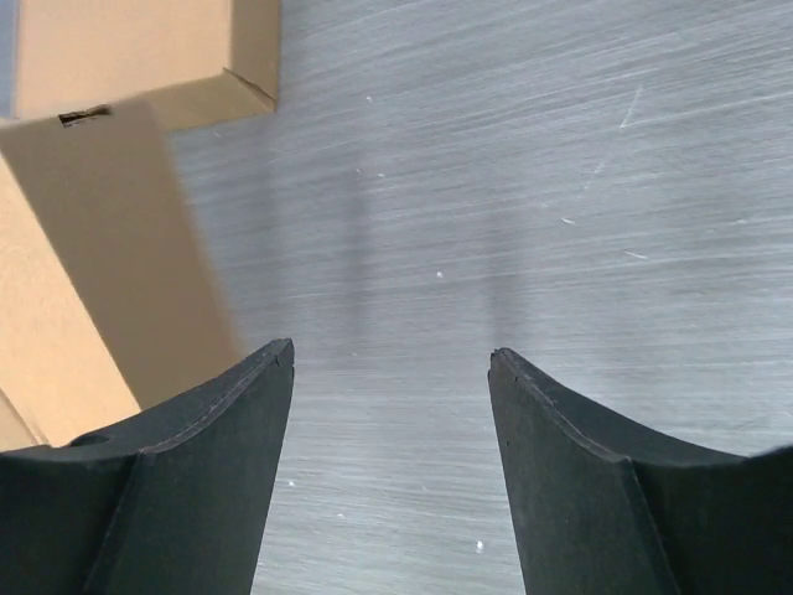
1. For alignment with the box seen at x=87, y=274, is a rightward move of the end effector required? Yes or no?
No.
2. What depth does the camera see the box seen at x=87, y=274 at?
20.6 cm.
